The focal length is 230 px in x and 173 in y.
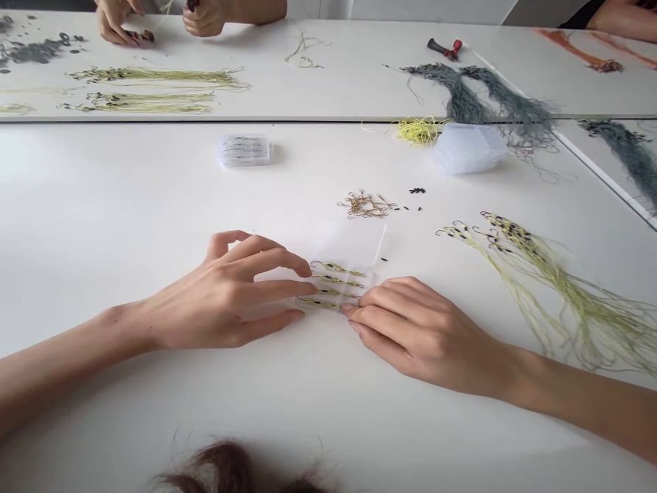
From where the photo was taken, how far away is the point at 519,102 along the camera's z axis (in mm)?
432

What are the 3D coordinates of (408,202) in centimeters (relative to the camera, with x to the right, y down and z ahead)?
(10.2, -7.6, 30.8)

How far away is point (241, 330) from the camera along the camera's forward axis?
0.166m

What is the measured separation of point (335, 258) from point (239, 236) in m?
0.104

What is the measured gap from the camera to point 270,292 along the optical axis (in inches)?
6.64

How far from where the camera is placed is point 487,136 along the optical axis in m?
0.311

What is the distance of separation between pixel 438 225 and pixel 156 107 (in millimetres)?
470

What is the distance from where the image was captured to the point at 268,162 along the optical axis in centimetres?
31.0

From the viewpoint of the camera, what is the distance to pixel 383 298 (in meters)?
0.186

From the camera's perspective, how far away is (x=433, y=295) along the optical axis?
0.198 metres

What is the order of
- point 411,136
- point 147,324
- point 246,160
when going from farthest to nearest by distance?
1. point 411,136
2. point 246,160
3. point 147,324

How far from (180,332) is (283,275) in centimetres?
9.7

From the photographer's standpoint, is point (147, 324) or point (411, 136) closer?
point (147, 324)

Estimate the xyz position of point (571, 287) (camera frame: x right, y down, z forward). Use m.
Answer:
(0.262, 0.059, 0.272)

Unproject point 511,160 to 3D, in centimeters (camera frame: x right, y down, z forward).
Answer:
(28.1, -17.6, 37.9)

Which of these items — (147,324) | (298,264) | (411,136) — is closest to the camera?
(147,324)

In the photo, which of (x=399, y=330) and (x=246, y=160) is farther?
(x=246, y=160)

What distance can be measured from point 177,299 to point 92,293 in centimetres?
71.7

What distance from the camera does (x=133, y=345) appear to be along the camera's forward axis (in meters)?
0.145

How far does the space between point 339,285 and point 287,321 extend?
0.227 feet

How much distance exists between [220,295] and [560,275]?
35.2 cm

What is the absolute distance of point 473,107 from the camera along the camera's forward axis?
1.339ft

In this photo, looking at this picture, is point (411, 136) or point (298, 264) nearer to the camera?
point (298, 264)
